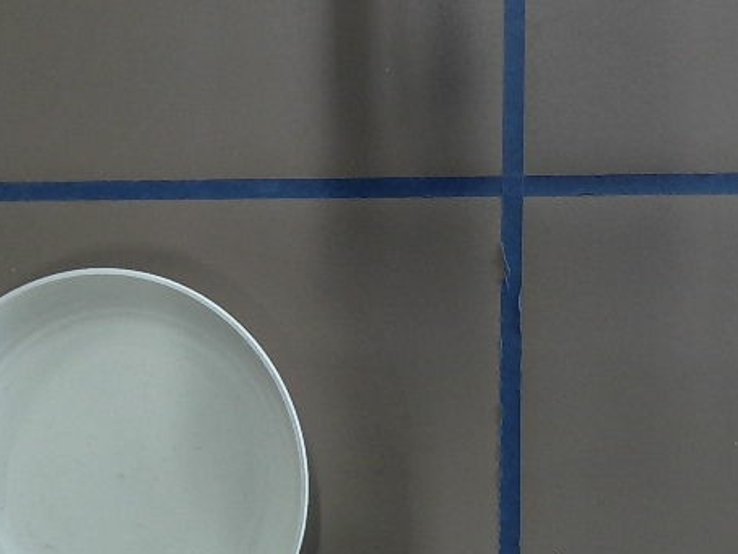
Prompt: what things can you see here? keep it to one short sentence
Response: a round dish and some strips of tape on a flat surface.

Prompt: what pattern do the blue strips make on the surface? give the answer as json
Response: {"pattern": "a cross"}

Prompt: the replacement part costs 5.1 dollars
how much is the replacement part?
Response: 5.1 dollars

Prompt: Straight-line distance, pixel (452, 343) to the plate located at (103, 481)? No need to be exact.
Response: 19 centimetres

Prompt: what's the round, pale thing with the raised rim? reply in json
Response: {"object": "a shallow dish, like a plate or bowl"}

